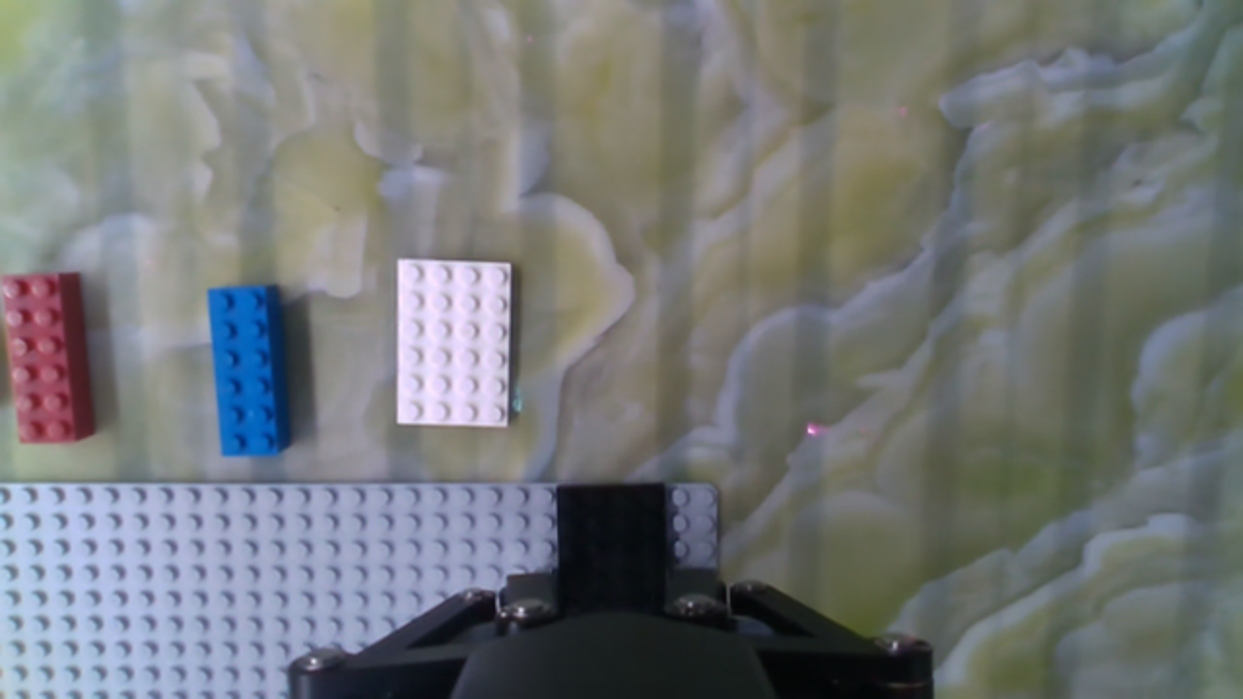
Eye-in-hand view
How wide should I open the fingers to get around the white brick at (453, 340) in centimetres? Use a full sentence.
The breadth of the white brick at (453, 340) is about 3.3 centimeters.
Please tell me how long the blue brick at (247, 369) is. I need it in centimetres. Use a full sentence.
The longest visible dimension of the blue brick at (247, 369) is 4.7 centimeters.
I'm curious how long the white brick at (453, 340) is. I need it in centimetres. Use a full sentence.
In the real world, the longest dimension of the white brick at (453, 340) is about 4.8 centimeters.
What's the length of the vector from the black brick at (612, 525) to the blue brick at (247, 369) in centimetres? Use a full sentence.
The vector from the black brick at (612, 525) to the blue brick at (247, 369) has a length of 11.1 centimeters.
